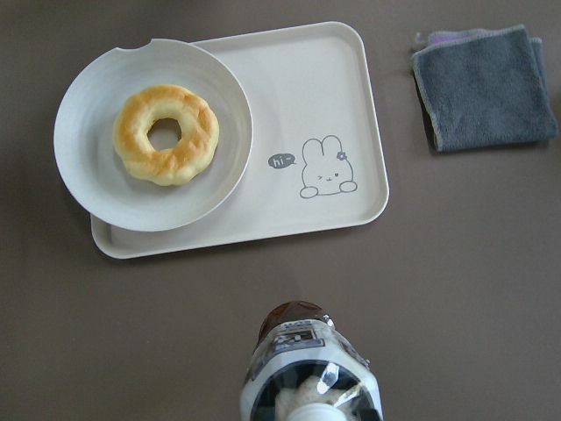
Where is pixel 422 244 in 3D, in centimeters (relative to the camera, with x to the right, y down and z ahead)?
(14.2, 3.5, 41.1)

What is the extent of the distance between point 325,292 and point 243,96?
217 mm

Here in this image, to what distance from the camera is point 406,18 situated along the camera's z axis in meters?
0.447

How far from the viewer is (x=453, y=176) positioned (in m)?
0.420

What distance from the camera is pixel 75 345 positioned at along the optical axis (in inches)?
16.24

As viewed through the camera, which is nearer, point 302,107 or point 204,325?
point 204,325

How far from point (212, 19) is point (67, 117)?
0.190 m

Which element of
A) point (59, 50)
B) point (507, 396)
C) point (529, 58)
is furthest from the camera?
point (59, 50)

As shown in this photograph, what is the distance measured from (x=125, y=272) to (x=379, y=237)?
264mm

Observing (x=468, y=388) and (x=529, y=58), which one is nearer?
(x=468, y=388)

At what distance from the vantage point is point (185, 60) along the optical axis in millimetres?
431

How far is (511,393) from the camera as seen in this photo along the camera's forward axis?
0.387 metres

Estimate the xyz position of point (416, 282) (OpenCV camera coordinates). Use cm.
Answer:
(13.5, 7.4, 40.6)

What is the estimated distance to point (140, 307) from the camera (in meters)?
0.415

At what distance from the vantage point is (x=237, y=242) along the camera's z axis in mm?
421

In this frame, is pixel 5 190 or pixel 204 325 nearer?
pixel 204 325

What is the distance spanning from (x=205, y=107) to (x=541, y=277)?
0.376 metres

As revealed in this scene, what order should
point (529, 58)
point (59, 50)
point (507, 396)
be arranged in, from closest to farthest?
point (507, 396) → point (529, 58) → point (59, 50)

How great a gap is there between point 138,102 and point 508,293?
16.29 inches

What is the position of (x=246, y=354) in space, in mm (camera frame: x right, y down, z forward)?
(-35, 145, 404)

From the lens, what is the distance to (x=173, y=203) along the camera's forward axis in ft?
1.379

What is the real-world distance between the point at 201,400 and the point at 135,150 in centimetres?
25.5

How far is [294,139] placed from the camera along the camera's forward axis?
432 mm
